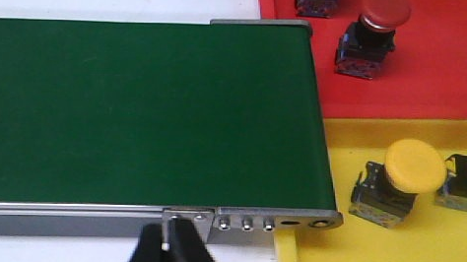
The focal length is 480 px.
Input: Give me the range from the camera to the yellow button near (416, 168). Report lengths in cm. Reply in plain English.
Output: The z-distance from the camera to the yellow button near (416, 168) is 30.6 cm.
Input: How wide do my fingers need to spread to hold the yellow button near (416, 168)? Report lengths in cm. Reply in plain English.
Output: Measured across, the yellow button near (416, 168) comes to 3.6 cm.
